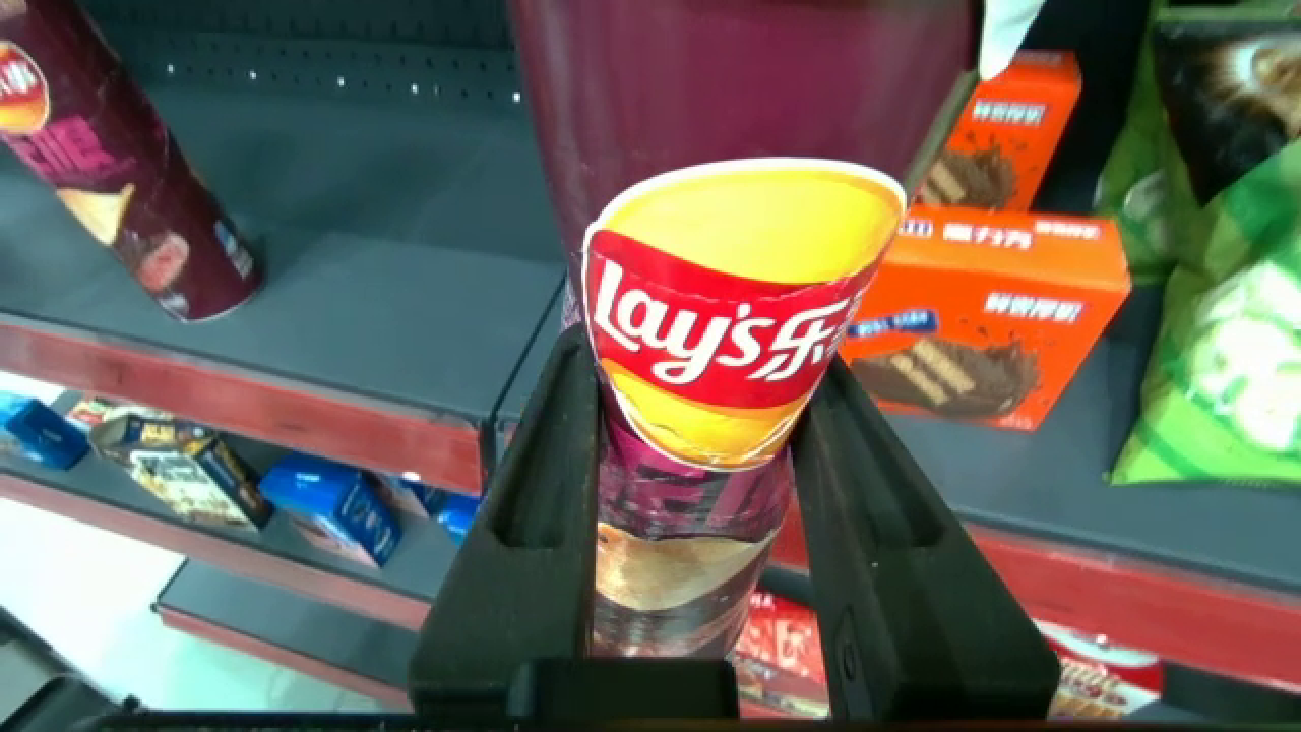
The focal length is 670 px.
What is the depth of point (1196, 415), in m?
0.301
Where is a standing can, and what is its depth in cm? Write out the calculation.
Position in the image: (133, 163)
Opposite edges: (60, 196), (162, 122)
Span in the image = √((162 - 60)² + (196 - 122)²) = 126 px
Actual span ≈ 6.3 cm
Depth = focal length × actual span / span in the image = 670 × 6.3 / 126 = 33.5 cm
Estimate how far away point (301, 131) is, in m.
0.581
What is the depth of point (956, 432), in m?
0.346
